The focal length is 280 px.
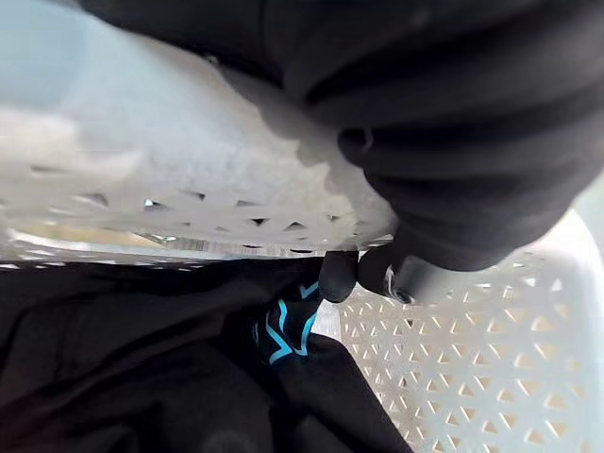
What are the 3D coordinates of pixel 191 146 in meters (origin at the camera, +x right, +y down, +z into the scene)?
(-0.023, -0.017, 0.055)

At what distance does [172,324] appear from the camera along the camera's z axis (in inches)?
4.91

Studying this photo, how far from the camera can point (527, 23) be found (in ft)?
0.119

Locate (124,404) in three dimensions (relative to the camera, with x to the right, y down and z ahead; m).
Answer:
(-0.066, 0.060, 0.102)

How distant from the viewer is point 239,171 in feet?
0.200

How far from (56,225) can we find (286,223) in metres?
0.062

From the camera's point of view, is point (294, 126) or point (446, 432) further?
point (446, 432)

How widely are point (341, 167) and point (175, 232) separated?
53 mm

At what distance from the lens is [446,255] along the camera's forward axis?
0.247ft

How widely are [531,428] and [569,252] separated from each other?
7.8 cm

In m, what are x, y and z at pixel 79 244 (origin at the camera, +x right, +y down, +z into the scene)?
(-0.078, 0.003, 0.097)

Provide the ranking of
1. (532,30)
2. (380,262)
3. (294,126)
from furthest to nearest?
1. (380,262)
2. (294,126)
3. (532,30)

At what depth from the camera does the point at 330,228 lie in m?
0.089

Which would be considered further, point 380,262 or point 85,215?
point 380,262

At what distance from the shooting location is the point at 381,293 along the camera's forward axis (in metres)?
0.101

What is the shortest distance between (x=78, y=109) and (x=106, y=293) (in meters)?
0.108

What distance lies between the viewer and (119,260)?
114 mm

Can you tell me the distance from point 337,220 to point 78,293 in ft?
0.392

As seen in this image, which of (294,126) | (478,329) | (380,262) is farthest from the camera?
(478,329)

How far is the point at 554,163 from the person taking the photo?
1.92 inches

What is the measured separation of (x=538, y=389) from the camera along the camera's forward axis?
0.124 m

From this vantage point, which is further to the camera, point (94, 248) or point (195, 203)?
point (94, 248)

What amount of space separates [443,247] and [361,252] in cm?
3.8
